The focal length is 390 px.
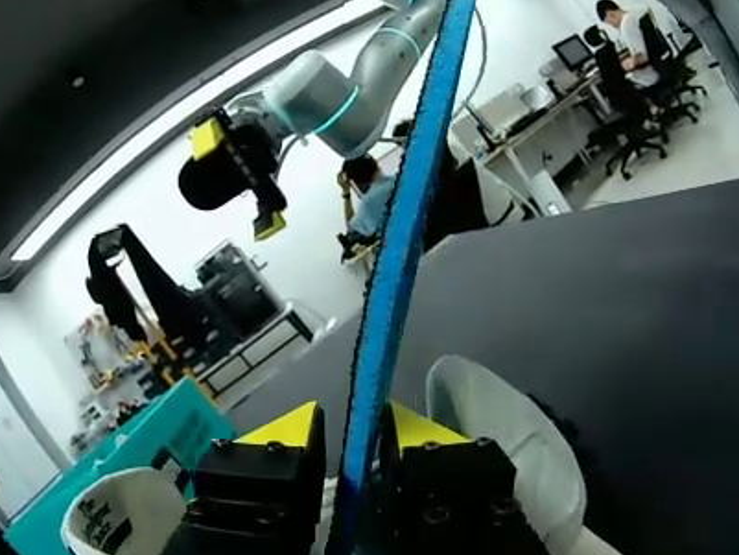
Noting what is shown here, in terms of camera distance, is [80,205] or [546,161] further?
[546,161]

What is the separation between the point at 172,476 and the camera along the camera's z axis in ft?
1.312

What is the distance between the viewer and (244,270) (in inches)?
104.72

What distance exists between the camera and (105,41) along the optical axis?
220.5cm

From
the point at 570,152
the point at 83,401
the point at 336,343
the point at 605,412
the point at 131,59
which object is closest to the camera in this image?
the point at 605,412

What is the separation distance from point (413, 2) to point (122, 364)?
11.316 ft

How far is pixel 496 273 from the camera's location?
537 mm

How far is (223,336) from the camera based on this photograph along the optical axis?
2618 mm

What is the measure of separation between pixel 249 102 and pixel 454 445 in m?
0.508

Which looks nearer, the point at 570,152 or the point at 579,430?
the point at 579,430

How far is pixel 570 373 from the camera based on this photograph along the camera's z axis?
0.251 meters

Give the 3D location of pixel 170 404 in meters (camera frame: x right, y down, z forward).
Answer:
(-0.305, 0.201, 0.526)

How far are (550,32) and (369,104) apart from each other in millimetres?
4543

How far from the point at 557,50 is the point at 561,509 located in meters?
4.660

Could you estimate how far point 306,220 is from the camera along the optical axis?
10.245 ft

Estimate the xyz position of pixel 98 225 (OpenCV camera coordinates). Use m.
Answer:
(-2.418, -0.431, 2.855)

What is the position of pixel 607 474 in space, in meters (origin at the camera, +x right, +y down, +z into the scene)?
(0.123, 0.104, 0.156)

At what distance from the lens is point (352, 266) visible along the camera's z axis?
3.188 m

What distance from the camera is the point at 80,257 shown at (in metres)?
2.829

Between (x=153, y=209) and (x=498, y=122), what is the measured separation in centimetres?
319.9

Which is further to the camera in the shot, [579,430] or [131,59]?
[131,59]

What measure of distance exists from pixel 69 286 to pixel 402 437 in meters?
3.868

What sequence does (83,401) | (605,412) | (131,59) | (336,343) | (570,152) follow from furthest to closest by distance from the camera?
(570,152) → (83,401) → (131,59) → (336,343) → (605,412)
